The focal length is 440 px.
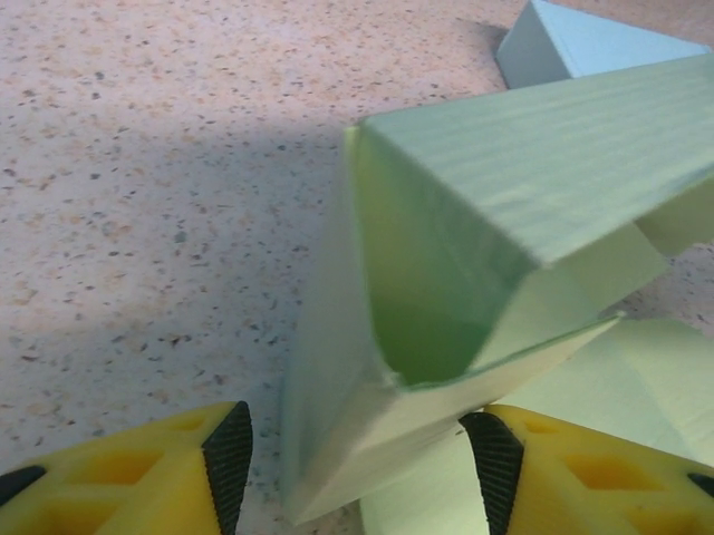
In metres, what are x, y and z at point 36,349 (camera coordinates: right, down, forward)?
(-0.095, 0.024, 0.127)

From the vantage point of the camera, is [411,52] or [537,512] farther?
[411,52]

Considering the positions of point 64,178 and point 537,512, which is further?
point 64,178

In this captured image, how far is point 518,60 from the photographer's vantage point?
0.861 feet

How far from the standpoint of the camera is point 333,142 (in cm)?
20.4

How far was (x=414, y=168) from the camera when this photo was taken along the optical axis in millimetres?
65

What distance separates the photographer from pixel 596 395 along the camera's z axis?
18.3 cm

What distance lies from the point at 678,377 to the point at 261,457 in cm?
19.3

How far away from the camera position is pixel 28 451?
0.115m

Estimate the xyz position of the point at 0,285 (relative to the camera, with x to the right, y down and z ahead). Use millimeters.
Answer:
(-109, 6, 132)

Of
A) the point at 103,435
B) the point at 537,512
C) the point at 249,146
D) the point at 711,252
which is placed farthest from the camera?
the point at 711,252

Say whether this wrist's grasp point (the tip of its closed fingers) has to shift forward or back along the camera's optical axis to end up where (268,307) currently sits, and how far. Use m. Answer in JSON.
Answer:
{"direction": "forward", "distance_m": 0.063}

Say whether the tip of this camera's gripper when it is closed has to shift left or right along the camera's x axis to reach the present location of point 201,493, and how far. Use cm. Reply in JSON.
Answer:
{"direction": "left", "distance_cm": 2.6}

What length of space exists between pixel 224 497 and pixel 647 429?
183 millimetres

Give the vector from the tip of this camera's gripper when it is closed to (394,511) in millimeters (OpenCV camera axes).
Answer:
(10, 42, 42)

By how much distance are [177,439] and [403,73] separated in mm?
231

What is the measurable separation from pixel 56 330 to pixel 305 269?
3.25 inches

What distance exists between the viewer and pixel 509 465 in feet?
0.241

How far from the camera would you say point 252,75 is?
208mm

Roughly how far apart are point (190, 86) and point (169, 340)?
118mm

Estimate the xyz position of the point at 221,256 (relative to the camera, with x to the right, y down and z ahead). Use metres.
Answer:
(-0.050, -0.004, 0.159)

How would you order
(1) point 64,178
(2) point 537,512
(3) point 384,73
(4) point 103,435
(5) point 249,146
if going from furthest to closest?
(3) point 384,73 > (5) point 249,146 > (1) point 64,178 > (4) point 103,435 > (2) point 537,512

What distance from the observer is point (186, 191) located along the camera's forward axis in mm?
167

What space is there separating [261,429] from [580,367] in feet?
0.450

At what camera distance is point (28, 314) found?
0.130 meters

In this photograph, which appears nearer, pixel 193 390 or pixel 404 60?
pixel 193 390

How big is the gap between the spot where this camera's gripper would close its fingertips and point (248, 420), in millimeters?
25
